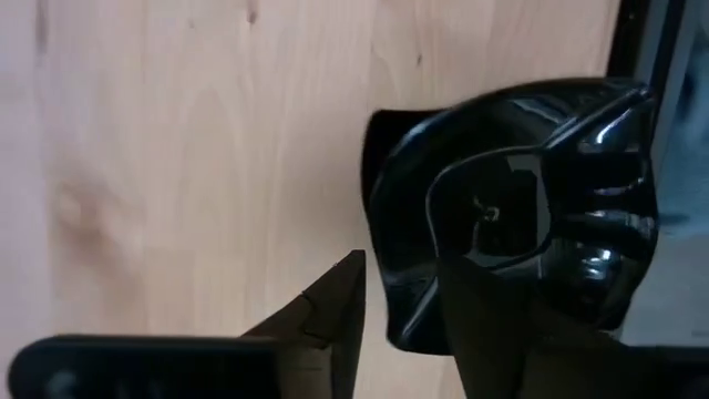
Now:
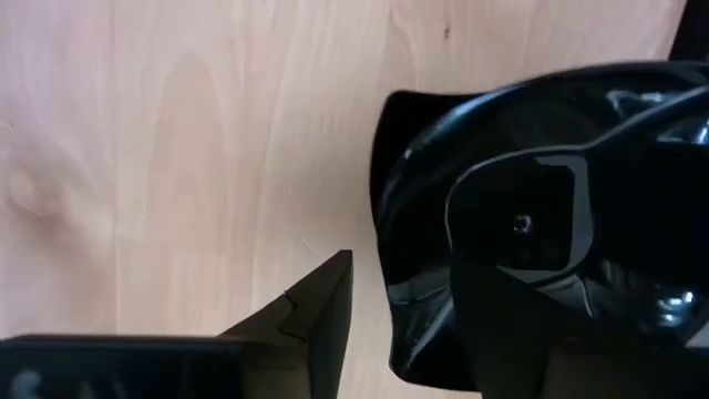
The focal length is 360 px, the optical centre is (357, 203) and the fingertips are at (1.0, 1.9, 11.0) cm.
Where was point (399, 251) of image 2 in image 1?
[390, 244]
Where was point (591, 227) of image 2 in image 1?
[548, 215]
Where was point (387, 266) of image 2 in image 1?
[377, 254]
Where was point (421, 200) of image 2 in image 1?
[401, 198]
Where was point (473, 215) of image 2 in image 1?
[445, 208]
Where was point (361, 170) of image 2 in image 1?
[354, 179]
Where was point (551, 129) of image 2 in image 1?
[506, 133]
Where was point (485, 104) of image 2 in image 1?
[451, 116]
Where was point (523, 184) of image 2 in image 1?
[489, 180]
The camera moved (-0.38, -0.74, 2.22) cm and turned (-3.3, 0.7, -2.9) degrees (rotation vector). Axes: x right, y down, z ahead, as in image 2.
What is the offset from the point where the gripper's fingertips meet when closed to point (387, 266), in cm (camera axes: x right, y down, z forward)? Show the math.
Match in image 1: (377, 254)
Lens distortion: small
Corrected for the turn = (377, 254) rotated by (3.3, -0.7, 2.9) degrees = (370, 234)
Shift in y = 234 - 266 = -32 px
Pixels from centre = 234 - 203 = 31 px
Depth = (focal length × move down - pixels from centre × move ahead) / shift = (360 × (-0.74) - 31 × 2.22) / (-32) = (-266.4 - 68.82) / (-32) = -335.22 / (-32) = 10.5 cm
Right of the camera = (x - centre x) × depth / focal length = (387 - 357) × 10.5 / 360 = 0.9 cm
Down from the camera = (y - centre y) × depth / focal length = (266 - 203) × 10.5 / 360 = 1.8 cm
Offset = (right, down, depth) - fingertips = (0.9, 1.8, 10.5) - (1.0, 1.9, 11.0) = (-0.1, -0.1, -0.5) cm
Between the fingers? yes
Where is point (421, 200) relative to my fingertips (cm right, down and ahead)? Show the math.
Match in image 1: (401, 198)
Lens distortion: small
Corrected for the turn = (401, 198) rotated by (3.3, -0.7, 2.9) degrees = (397, 179)
Shift in x = 397 - 421 = -24 px
Pixels from centre = 397 - 357 = 40 px
Depth = (focal length × move right - pixels from centre × move ahead) / shift = (360 × (-0.38) - 40 × 2.22) / (-24) = (-136.8 - 88.8) / (-24) = -225.6 / (-24) = 9.4 cm
Right of the camera = (x - centre x) × depth / focal length = (421 - 357) × 9.4 / 360 = 1.7 cm
Down from the camera = (y - centre y) × depth / focal length = (200 - 203) × 9.4 / 360 = -0.1 cm
Offset = (right, down, depth) - fingertips = (1.7, -0.1, 9.4) - (1.0, 1.9, 11.0) = (0.7, -2.0, -1.6) cm
Between the fingers? no
